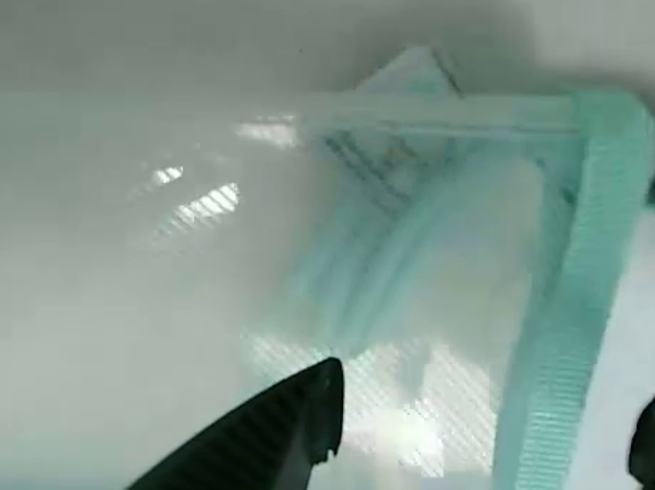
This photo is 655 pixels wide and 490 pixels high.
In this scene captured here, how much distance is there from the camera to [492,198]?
0.454 feet

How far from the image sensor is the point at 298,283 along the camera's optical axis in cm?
15.5

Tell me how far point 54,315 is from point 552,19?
134mm

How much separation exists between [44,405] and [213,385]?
46 mm

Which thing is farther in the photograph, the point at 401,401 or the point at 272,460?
the point at 401,401

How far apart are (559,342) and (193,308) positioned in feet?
0.285

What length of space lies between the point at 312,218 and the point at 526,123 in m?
0.052

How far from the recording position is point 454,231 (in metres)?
0.143

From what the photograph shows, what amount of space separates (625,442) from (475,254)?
0.247 feet

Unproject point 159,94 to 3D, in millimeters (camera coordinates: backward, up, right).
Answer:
(-139, 32, -35)

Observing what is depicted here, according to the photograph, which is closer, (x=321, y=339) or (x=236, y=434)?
(x=236, y=434)

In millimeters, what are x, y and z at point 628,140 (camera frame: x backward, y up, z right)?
(-115, 19, 55)

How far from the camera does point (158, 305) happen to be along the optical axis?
15.9cm

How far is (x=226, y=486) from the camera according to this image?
92 millimetres

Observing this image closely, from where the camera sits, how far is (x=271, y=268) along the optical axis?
0.507 ft

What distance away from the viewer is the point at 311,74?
136 millimetres

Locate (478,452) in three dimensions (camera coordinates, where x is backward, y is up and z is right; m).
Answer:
(-0.171, -0.057, 0.041)

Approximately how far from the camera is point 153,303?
15.9 centimetres

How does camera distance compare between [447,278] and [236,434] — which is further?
[447,278]

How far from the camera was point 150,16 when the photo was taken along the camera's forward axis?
13.3 cm

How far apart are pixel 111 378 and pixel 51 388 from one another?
16mm
